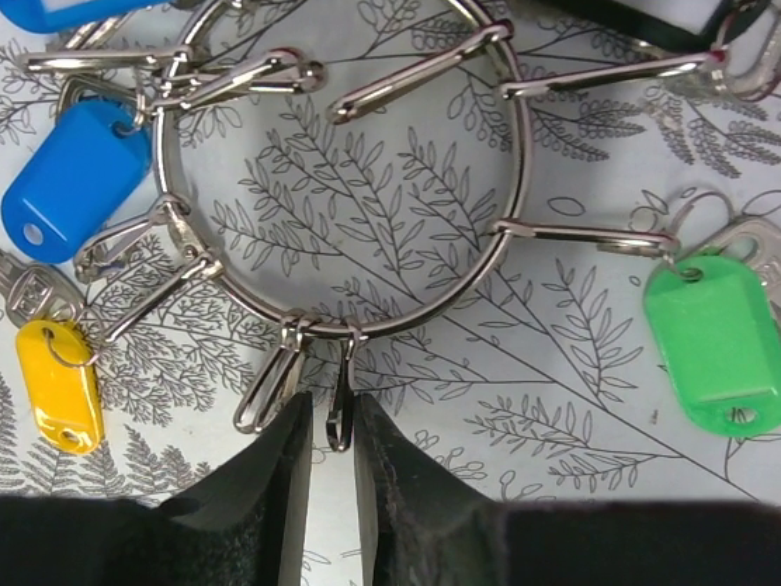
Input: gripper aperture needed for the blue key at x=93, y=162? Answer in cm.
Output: 2.2 cm
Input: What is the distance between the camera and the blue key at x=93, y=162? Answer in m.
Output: 0.129 m
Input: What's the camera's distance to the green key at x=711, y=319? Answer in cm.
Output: 11.9 cm
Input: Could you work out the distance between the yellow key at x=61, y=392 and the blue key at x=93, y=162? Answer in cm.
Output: 7.2 cm
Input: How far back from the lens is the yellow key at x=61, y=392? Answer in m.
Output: 0.163 m
